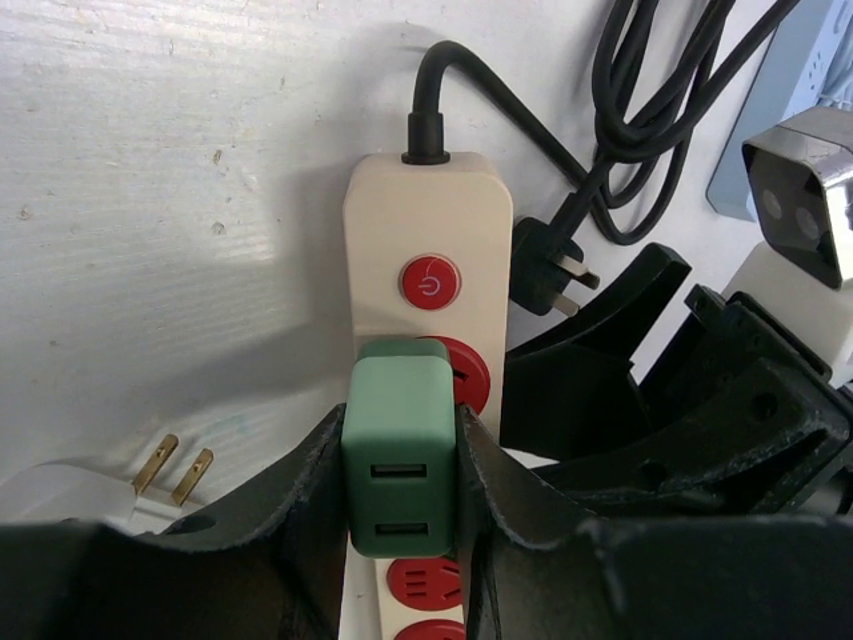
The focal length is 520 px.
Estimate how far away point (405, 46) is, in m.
0.16
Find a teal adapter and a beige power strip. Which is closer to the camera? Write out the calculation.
Teal adapter: pixel (397, 440), depth ≈ 11.7 cm
Beige power strip: pixel (428, 230), depth ≈ 14.0 cm
Comparison: 11.7 < 14.0
Closer: teal adapter
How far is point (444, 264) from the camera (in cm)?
14.3
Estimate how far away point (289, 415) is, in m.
0.18
